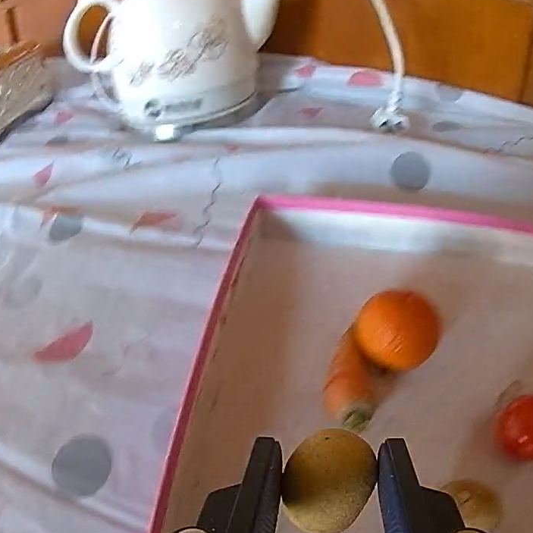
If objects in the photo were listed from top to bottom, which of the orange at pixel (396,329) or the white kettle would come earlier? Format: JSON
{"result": "the white kettle"}
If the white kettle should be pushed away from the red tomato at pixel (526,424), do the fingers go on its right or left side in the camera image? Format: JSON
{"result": "right"}
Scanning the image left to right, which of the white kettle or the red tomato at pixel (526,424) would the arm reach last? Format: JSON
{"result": "the red tomato"}
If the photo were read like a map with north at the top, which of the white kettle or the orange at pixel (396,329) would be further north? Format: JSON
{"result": "the white kettle"}
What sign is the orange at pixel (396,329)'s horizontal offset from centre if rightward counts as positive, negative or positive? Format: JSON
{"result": "positive"}
